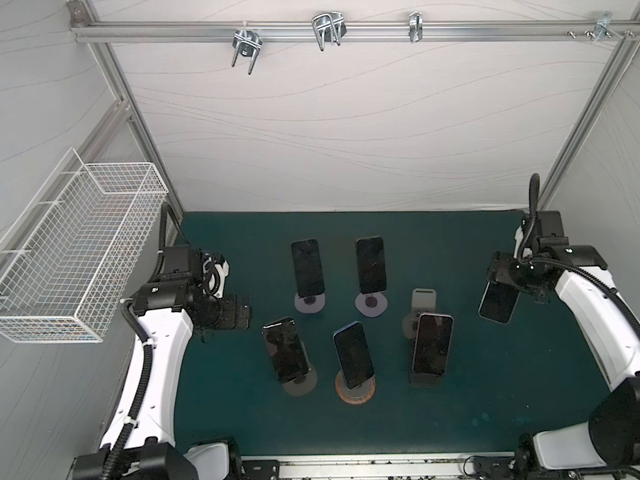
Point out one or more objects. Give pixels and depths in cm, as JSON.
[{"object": "purple round phone stand", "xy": [371, 305], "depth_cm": 102.3}, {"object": "blue edged phone", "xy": [351, 346], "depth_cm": 79.1}, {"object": "back left black phone", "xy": [308, 270], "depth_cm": 96.0}, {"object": "grey round stand", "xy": [314, 304], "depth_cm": 102.5}, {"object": "front left black phone", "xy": [294, 359], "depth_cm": 85.0}, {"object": "dark grey round stand", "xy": [303, 385], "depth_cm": 87.9}]
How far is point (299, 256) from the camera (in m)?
0.948
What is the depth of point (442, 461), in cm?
79.1
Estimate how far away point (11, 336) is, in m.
0.592
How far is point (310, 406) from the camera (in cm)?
85.9
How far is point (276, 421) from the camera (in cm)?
82.5
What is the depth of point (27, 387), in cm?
66.3
